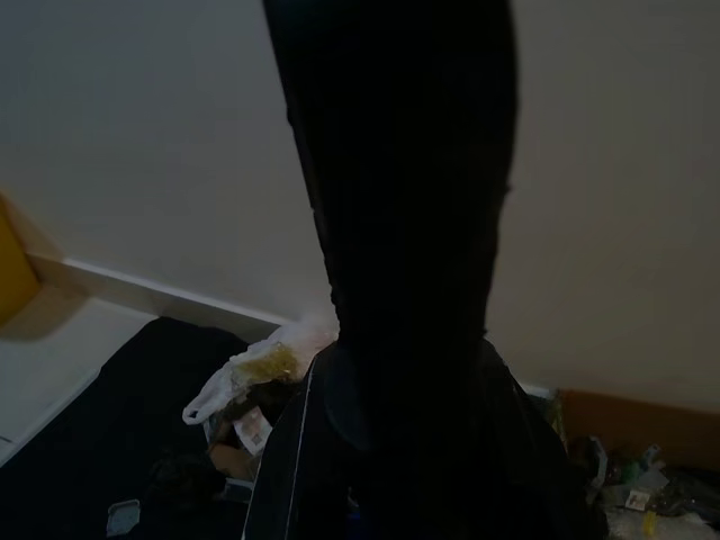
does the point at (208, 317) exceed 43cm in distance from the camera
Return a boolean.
True
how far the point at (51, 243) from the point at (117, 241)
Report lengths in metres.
That's roughly 0.214m.
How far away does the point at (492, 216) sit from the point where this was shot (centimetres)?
Close to 8.2cm.
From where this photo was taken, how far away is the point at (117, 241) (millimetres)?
That's 900mm.
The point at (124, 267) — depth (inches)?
The depth is 37.2in.
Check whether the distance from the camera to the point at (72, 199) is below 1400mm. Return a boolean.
True
